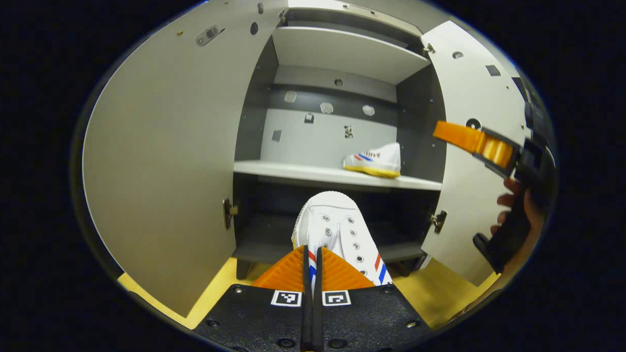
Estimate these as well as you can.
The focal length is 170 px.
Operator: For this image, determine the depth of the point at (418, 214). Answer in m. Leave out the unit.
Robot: 0.348
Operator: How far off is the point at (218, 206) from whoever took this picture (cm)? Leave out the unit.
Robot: 20.9
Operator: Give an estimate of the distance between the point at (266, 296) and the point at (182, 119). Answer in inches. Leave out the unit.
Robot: 6.6
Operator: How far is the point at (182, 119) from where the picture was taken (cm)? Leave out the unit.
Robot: 10.7
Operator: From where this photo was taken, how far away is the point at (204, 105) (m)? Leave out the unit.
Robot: 0.136
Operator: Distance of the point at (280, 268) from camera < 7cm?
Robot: No.
